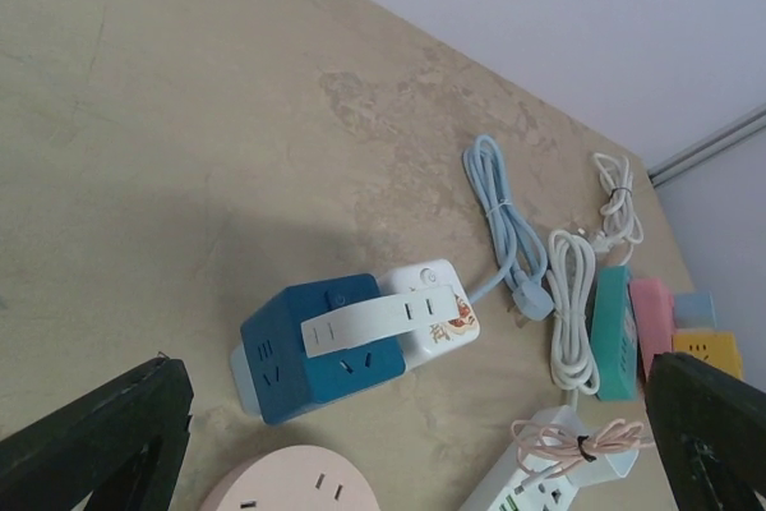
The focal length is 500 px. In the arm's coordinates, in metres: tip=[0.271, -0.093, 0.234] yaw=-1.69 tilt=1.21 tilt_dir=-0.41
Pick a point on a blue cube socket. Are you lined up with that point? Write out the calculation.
Blue cube socket: pixel (284, 355)
Where the gripper would land, going straight down: (136, 508)
Error right in the image ≈ 0.034 m
Error up in the image ≈ 0.061 m
Image right, in the arm's axes = (cos(yaw), sin(yaw)) = (cos(-1.69), sin(-1.69)) = (-0.119, -0.993)
Image up, in the arm's axes = (-sin(yaw), cos(yaw)) = (0.993, -0.119)
Move = error right × image right + error up × image up = 0.034 × (-0.119, -0.993) + 0.061 × (0.993, -0.119) = (0.057, -0.041) m
New position = tip + move = (0.271, -0.093) + (0.057, -0.041) = (0.328, -0.134) m
Length of the move = √(0.057² + (-0.041)²) = 0.070 m
Lined up (within 0.02 m)? 0.070 ≥ 0.02, so no
